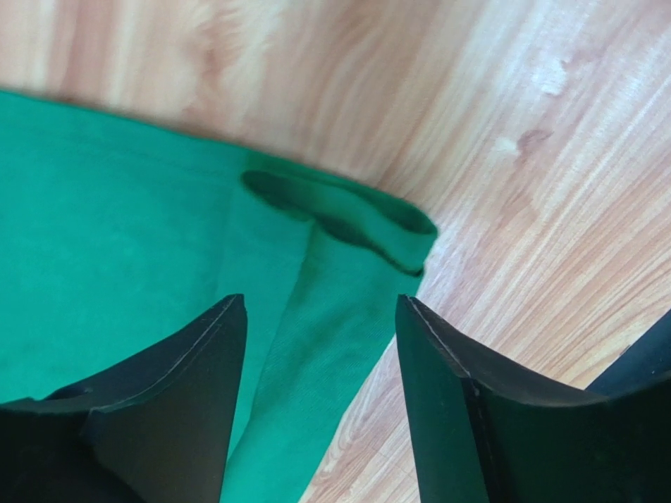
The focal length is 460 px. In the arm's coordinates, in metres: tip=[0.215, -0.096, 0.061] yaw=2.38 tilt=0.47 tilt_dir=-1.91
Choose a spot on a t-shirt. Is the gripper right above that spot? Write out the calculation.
T-shirt: pixel (341, 211)
Going straight down, the gripper lands at: (340, 251)
Offset right in the image ≈ -0.001 m
Offset up in the image ≈ 0.016 m
Image right, in the arm's axes = (cos(yaw), sin(yaw)) = (cos(2.38), sin(2.38)) = (-0.724, 0.690)
Image up, in the arm's axes = (-sin(yaw), cos(yaw)) = (-0.690, -0.724)
Move = offset right × image right + offset up × image up = -0.001 × (-0.724, 0.690) + 0.016 × (-0.690, -0.724) = (-0.010, -0.012) m
Target = tip + move = (0.215, -0.096) + (-0.010, -0.012) = (0.205, -0.108) m
Length of the move = √((-0.010)² + (-0.012)²) = 0.016 m
Lined up (within 0.02 m)? 0.016 < 0.02, so yes
